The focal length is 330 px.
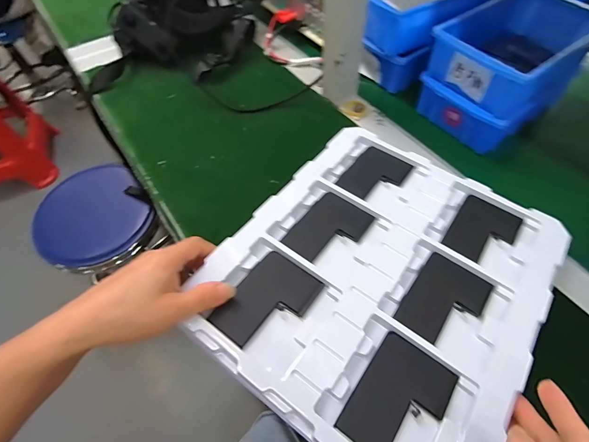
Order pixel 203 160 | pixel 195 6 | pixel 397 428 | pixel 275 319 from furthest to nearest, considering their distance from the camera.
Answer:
pixel 195 6 > pixel 203 160 > pixel 275 319 > pixel 397 428

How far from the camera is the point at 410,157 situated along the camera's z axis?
41.6 cm

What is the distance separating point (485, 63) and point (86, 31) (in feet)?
2.656

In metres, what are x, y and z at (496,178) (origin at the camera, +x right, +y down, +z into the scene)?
(0.374, -0.078, 0.600)

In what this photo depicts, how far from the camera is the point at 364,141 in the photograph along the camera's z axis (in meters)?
0.431

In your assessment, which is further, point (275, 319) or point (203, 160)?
point (203, 160)

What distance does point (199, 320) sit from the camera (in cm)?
28.3

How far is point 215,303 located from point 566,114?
60.9 cm

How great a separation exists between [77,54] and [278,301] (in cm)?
65.0

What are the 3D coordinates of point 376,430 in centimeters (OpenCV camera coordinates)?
(6.2, 15.8, 24.7)

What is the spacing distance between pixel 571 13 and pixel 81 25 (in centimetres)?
91.6

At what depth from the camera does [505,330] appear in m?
0.291

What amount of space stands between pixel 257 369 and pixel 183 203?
252 mm

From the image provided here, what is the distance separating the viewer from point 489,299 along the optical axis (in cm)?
31.1

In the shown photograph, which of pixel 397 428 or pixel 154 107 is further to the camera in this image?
pixel 154 107

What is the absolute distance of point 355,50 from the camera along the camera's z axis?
461mm

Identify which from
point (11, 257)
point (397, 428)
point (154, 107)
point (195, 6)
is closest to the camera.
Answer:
point (397, 428)

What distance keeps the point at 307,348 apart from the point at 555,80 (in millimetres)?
472

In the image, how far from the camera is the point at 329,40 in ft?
1.478

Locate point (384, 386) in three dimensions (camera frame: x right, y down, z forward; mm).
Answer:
(73, 135, 266)

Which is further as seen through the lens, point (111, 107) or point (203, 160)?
point (111, 107)

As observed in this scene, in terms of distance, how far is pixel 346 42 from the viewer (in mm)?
446

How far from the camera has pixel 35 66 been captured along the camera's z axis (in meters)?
1.725
